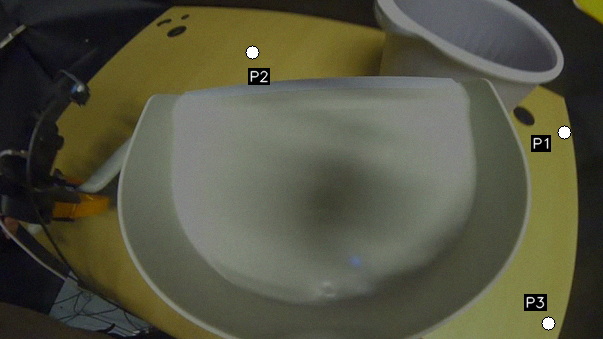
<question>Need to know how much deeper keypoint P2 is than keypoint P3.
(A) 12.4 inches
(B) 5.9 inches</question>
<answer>(A)</answer>
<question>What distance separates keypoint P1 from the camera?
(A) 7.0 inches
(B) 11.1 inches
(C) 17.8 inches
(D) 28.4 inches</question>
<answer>(C)</answer>
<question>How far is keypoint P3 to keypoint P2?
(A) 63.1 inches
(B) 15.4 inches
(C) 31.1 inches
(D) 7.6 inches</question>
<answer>(C)</answer>
